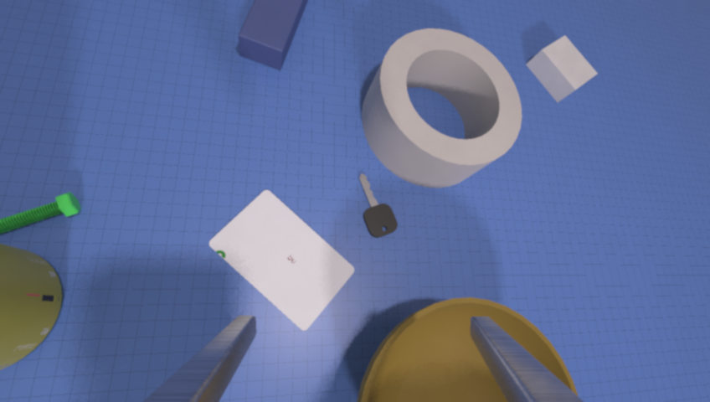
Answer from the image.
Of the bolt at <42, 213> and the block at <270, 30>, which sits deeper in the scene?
Farther: the block
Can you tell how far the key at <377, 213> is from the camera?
About 25.7 centimeters from the camera.
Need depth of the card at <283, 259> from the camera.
The camera is 23.2 centimeters from the card at <283, 259>.
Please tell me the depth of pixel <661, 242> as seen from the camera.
32.6 centimeters, roughly.
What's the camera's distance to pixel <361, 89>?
29.1 centimeters or so.
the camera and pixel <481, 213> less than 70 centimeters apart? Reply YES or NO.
YES
